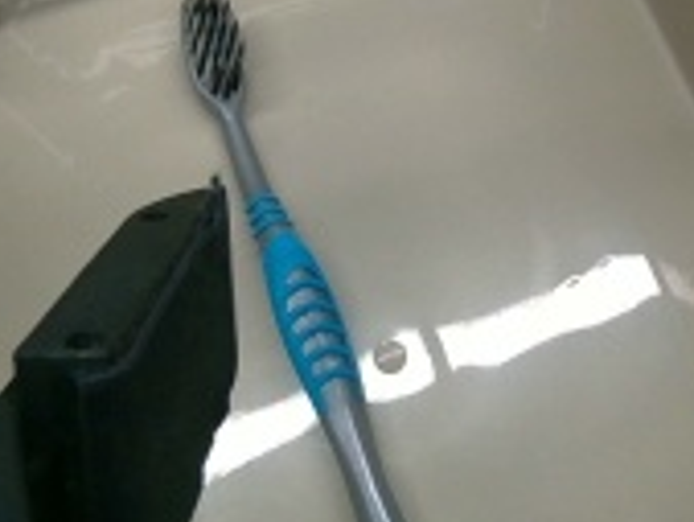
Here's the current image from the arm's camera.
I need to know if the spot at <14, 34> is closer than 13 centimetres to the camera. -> no
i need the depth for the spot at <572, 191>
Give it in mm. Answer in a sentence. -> The camera sees the spot at <572, 191> at a depth of 199 millimetres.
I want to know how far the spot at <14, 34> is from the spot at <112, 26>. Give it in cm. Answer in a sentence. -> The distance of the spot at <14, 34> from the spot at <112, 26> is about 2.6 centimetres.
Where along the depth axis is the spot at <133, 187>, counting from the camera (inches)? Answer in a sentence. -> From the lens, the spot at <133, 187> is about 8.4 inches away.
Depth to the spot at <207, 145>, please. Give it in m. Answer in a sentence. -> The camera sees the spot at <207, 145> at a depth of 0.213 metres.
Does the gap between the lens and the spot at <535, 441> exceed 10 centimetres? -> yes
